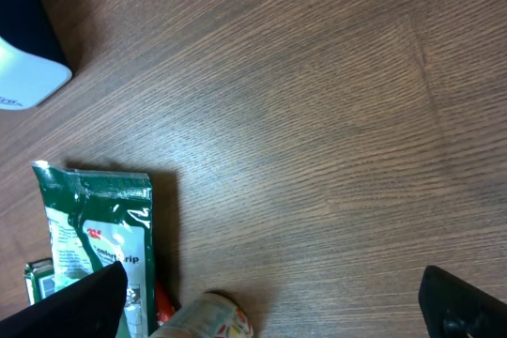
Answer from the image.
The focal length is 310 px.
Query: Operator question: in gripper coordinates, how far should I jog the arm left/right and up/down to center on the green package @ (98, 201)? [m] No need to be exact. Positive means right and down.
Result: (-0.14, 0.06)
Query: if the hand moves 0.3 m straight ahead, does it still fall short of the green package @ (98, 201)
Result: No.
